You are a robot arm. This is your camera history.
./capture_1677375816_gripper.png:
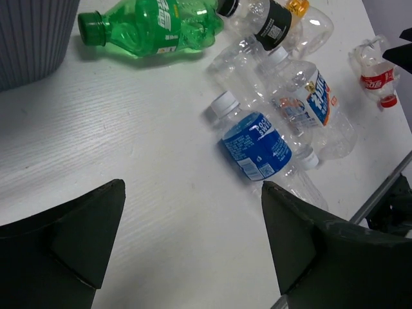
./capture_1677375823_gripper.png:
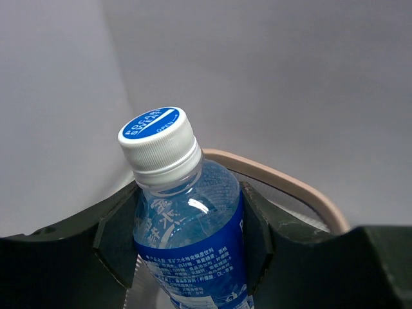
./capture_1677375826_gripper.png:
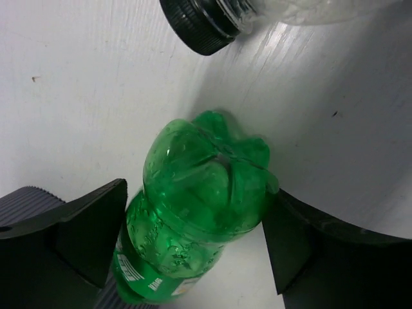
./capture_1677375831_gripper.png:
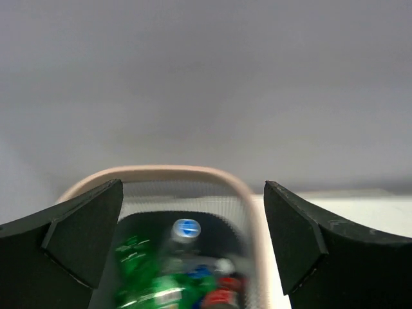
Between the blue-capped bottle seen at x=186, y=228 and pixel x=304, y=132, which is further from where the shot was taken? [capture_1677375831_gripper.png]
pixel x=304, y=132
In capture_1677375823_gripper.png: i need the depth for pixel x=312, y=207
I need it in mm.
314
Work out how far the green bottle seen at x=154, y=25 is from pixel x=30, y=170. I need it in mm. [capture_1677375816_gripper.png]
184
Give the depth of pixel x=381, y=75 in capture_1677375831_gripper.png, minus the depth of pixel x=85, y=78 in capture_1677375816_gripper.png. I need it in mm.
123
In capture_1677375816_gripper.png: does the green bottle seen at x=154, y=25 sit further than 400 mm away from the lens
No.
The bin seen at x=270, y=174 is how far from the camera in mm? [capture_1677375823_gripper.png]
325
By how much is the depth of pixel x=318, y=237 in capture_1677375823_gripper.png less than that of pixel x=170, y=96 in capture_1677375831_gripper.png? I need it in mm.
352
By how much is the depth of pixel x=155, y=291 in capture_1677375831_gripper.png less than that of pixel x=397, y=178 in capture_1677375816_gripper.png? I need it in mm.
199
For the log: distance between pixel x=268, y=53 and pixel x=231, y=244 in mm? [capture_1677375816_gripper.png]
282
